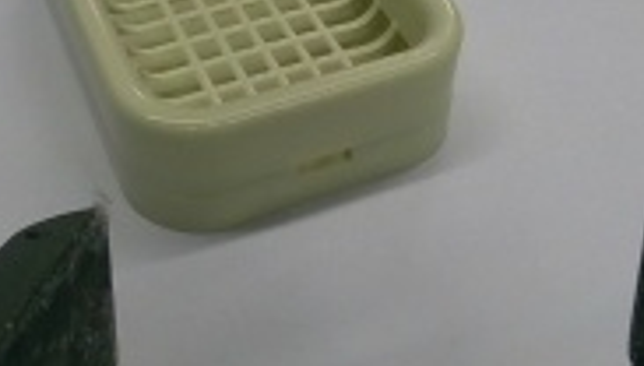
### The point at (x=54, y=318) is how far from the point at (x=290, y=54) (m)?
0.130 m.

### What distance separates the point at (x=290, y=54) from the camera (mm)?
198 mm.

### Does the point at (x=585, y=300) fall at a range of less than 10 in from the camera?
Yes.

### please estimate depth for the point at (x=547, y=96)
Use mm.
214 mm.

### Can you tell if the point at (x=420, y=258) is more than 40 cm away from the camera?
No.

